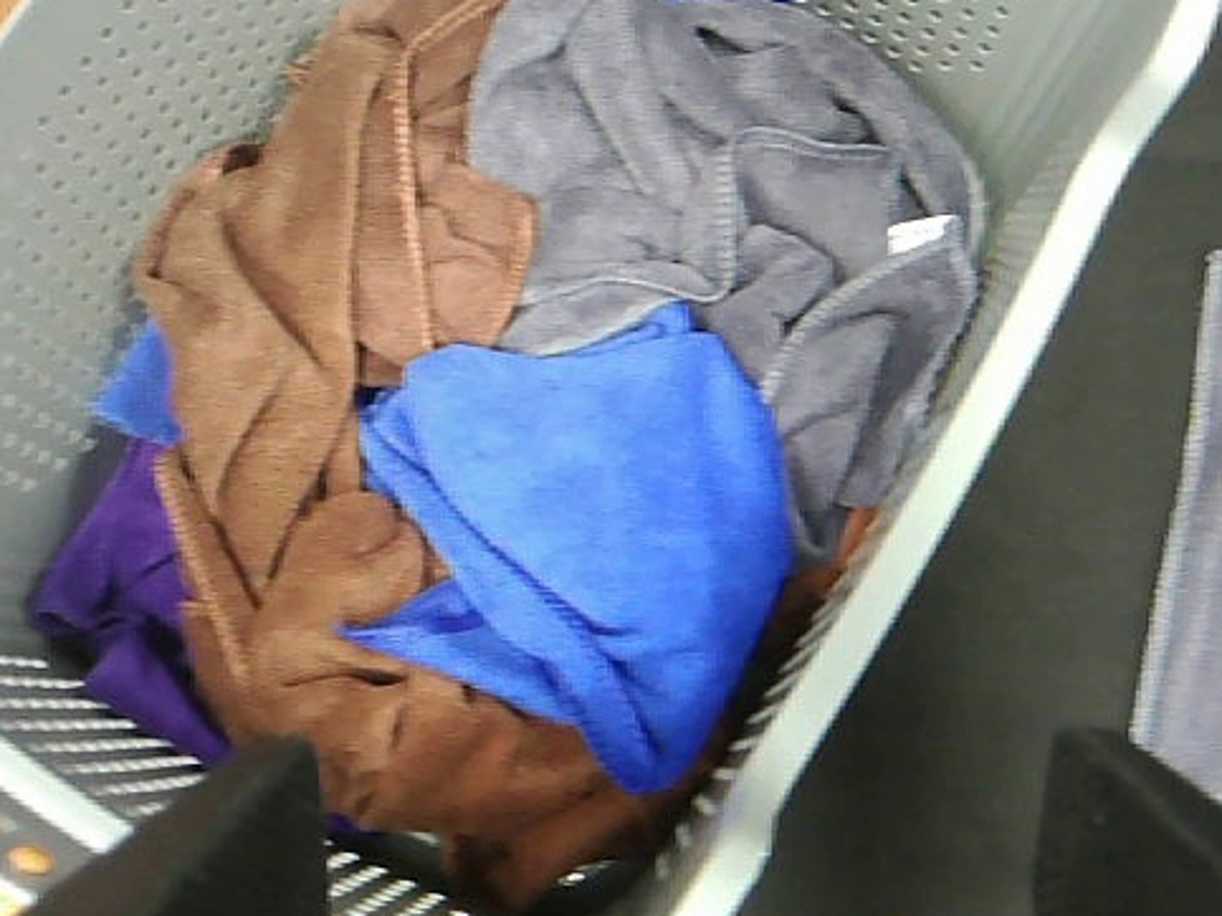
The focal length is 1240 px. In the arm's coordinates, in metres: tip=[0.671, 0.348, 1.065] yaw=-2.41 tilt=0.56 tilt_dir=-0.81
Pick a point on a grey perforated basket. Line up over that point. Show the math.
Grey perforated basket: pixel (145, 54)
Spot straight below the gripper: (672, 763)
Gap right in the image ≈ -0.160 m
Gap up in the image ≈ 0.204 m
Image right, in the arm's axes = (cos(yaw), sin(yaw)) = (cos(-2.41), sin(-2.41)) = (-0.744, -0.668)
Image up, in the arm's axes = (-sin(yaw), cos(yaw)) = (0.668, -0.744)
Move = gap right × image right + gap up × image up = -0.160 × (-0.744, -0.668) + 0.204 × (0.668, -0.744) = (0.255, -0.045) m
Goal = tip + move = (0.671, 0.348) + (0.255, -0.045) = (0.926, 0.303) m
Distance to move = √(0.255² + (-0.045)²) = 0.259 m
Lined up already (within 0.02 m)? 0.259 ≥ 0.02, so no
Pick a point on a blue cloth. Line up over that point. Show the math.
Blue cloth: pixel (595, 487)
Spot straight below the gripper: (672, 763)
Gap right in the image ≈ -0.027 m
Gap up in the image ≈ 0.087 m
Image right, in the arm's axes = (cos(yaw), sin(yaw)) = (cos(-2.41), sin(-2.41)) = (-0.744, -0.668)
Image up, in the arm's axes = (-sin(yaw), cos(yaw)) = (0.668, -0.744)
Move = gap right × image right + gap up × image up = -0.027 × (-0.744, -0.668) + 0.087 × (0.668, -0.744) = (0.078, -0.047) m
Goal = tip + move = (0.671, 0.348) + (0.078, -0.047) = (0.749, 0.301) m
Distance to move = √(0.078² + (-0.047)²) = 0.091 m
Lined up already (within 0.02 m)? 0.091 ≥ 0.02, so no
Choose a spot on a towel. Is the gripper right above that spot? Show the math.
Towel: pixel (719, 155)
Spot straight below the gripper: (672, 763)
Gap right in the image ≈ 0.012 m
Gap up in the image ≈ 0.204 m
Image right, in the arm's axes = (cos(yaw), sin(yaw)) = (cos(-2.41), sin(-2.41)) = (-0.744, -0.668)
Image up, in the arm's axes = (-sin(yaw), cos(yaw)) = (0.668, -0.744)
Move = gap right × image right + gap up × image up = 0.012 × (-0.744, -0.668) + 0.204 × (0.668, -0.744) = (0.127, -0.160) m
Goal = tip + move = (0.671, 0.348) + (0.127, -0.160) = (0.798, 0.188) m
Distance to move = √(0.127² + (-0.160)²) = 0.204 m
Lined up (within 0.02 m)? 0.204 ≥ 0.02, so no
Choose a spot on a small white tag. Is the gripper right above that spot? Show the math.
Small white tag: pixel (912, 234)
Spot straight below the gripper: (672, 763)
Gap right in the image ≈ 0.079 m
Gap up in the image ≈ 0.179 m
Image right, in the arm's axes = (cos(yaw), sin(yaw)) = (cos(-2.41), sin(-2.41)) = (-0.744, -0.668)
Image up, in the arm's axes = (-sin(yaw), cos(yaw)) = (0.668, -0.744)
Move = gap right × image right + gap up × image up = 0.079 × (-0.744, -0.668) + 0.179 × (0.668, -0.744) = (0.061, -0.186) m
Goal = tip + move = (0.671, 0.348) + (0.061, -0.186) = (0.732, 0.162) m
Distance to move = √(0.061² + (-0.186)²) = 0.196 m
Lined up (within 0.02 m)? 0.196 ≥ 0.02, so no
